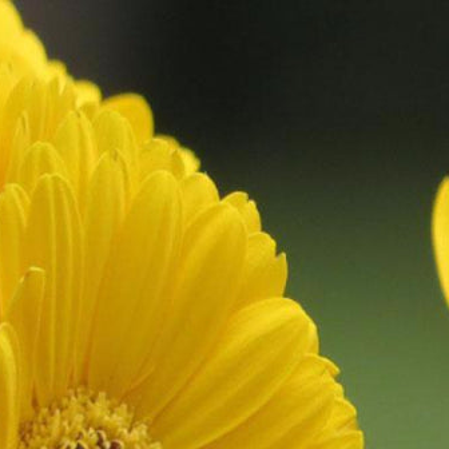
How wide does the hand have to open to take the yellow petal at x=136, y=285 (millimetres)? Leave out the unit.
7

